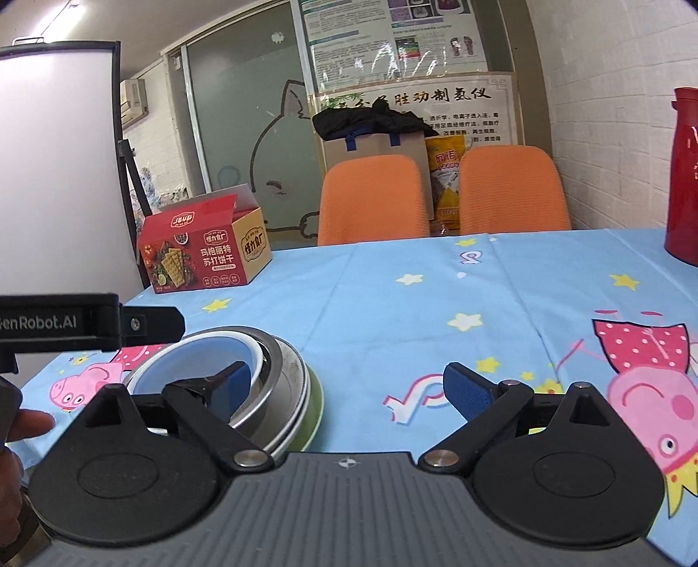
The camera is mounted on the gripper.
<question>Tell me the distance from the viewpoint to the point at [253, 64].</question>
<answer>136.0 centimeters.</answer>
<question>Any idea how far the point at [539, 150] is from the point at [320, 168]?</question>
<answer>101.8 centimeters.</answer>
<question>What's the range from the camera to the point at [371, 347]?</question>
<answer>32.0 centimeters.</answer>
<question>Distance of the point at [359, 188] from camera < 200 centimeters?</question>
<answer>Yes.</answer>
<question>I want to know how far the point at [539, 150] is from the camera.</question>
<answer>87.6 centimeters.</answer>
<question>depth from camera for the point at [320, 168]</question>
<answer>153.2 centimeters.</answer>
